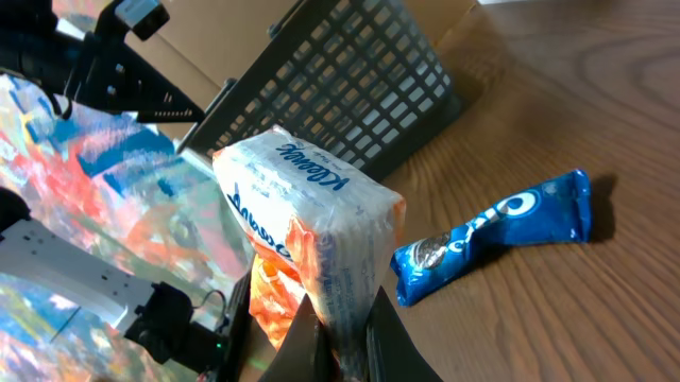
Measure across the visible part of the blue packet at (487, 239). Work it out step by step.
Physical span ≈ 17.7 cm
Edge pixels: (397, 273), (589, 202)
Span in pixels = √((589 - 397)² + (273 - 202)²) = 205 px
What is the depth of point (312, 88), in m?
0.49
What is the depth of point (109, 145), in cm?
100.1
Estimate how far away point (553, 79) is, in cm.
41.1
